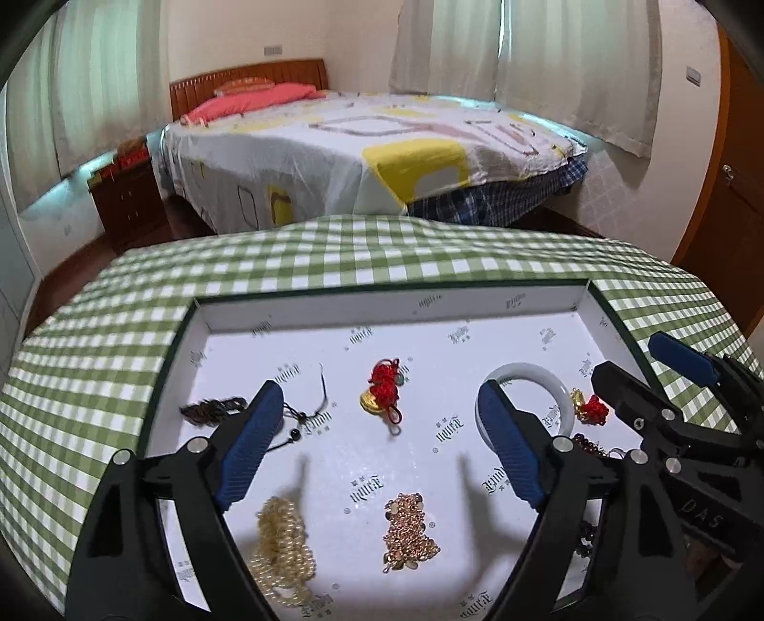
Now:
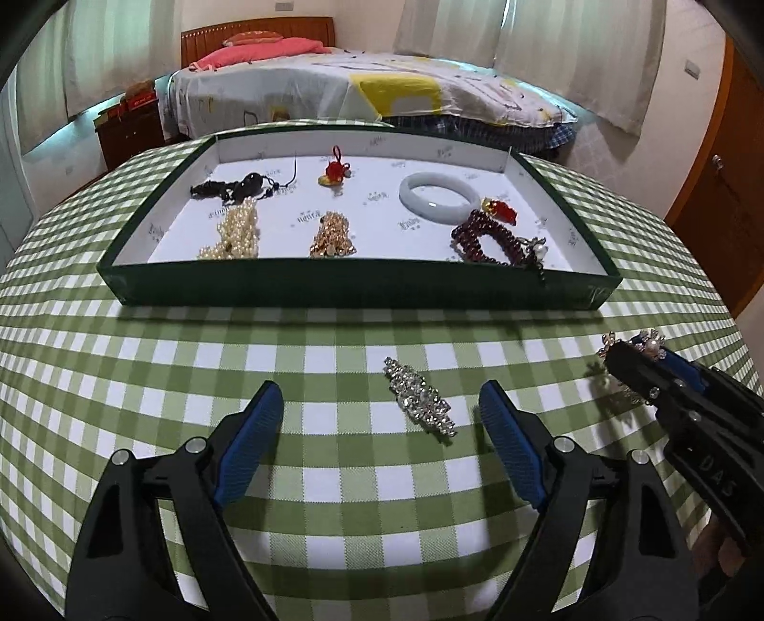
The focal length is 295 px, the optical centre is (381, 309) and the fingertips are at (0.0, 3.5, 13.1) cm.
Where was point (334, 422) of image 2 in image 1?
out of view
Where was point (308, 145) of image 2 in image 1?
[331, 312]
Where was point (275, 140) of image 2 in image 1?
[284, 307]
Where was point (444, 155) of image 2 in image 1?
[513, 305]
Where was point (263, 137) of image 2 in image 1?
[266, 304]
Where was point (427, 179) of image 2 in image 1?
[507, 374]
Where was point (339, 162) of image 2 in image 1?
[385, 361]
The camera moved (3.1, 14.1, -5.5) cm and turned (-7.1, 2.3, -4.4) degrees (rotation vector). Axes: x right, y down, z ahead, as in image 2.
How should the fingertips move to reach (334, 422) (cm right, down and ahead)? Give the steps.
Match in image 1: out of view, so can't triangulate
Estimated depth ≈ 11.4 cm
Right of the camera ≈ -2.0 cm
Down from the camera ≈ 4.7 cm
Offset = (right, down, depth) - fingertips = (-2.0, 4.7, 11.4) - (0.0, 3.5, 13.1) = (-2.0, 1.2, -1.7) cm
Between the fingers? yes
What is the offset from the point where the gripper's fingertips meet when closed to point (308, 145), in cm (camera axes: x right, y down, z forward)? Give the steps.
Match in image 1: (331, 312)
Lens distortion: too large to triangulate
Estimated depth ≈ 25.9 cm
Right of the camera ≈ -7.4 cm
Down from the camera ≈ -16.5 cm
Offset = (right, down, depth) - fingertips = (-7.4, -16.5, 25.9) - (0.0, 3.5, 13.1) = (-7.4, -20.0, 12.8) cm
Between the fingers? no
